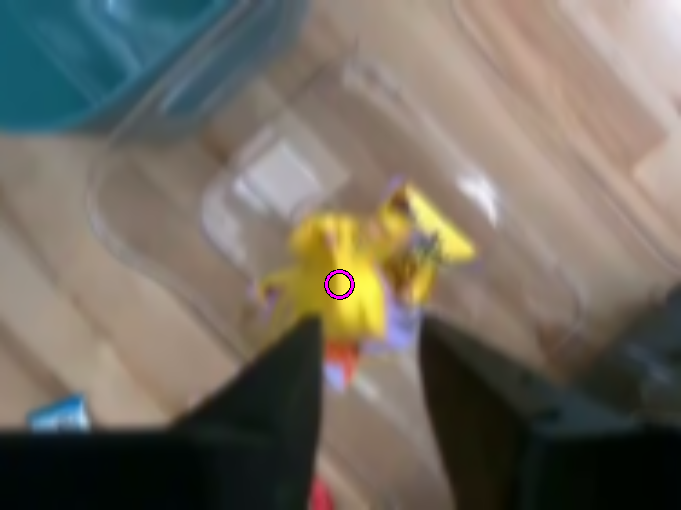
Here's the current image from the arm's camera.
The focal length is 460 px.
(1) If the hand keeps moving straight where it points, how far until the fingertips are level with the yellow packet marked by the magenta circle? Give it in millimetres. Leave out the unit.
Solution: 125
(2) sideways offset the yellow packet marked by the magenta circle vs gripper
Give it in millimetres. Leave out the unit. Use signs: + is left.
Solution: 8
